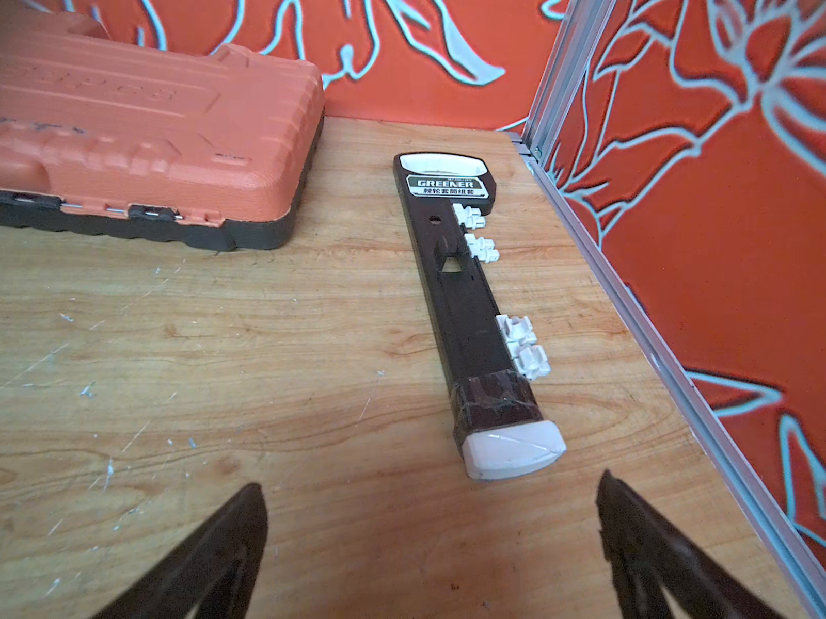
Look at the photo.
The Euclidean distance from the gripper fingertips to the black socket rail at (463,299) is 15 cm.
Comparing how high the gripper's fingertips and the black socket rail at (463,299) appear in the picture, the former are lower.
